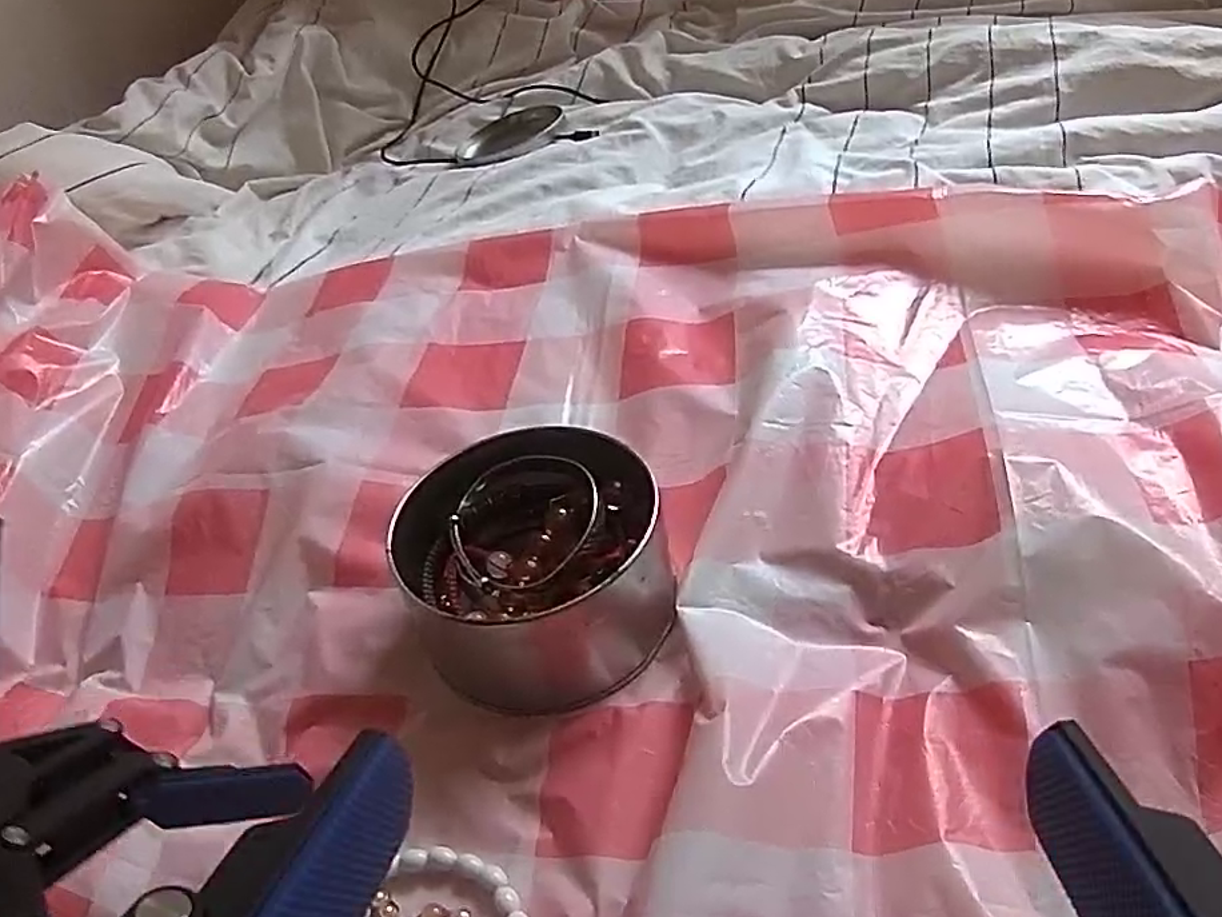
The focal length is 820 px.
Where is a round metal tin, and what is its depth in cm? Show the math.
Location: (550, 652)
Opposite edges: (413, 624), (662, 521)
Apparent span = √((662 - 413)² + (624 - 521)²) = 269 px
Real span ≈ 8.9 cm
Distance = focal length × real span / apparent span = 820 × 8.9 / 269 = 27.1 cm
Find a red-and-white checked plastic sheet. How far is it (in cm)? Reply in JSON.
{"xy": [1183, 558], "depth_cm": 24.3}
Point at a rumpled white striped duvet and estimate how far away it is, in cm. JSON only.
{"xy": [983, 91], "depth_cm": 57.2}
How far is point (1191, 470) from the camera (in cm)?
26.8
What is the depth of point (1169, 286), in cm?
35.2
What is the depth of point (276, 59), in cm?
63.4
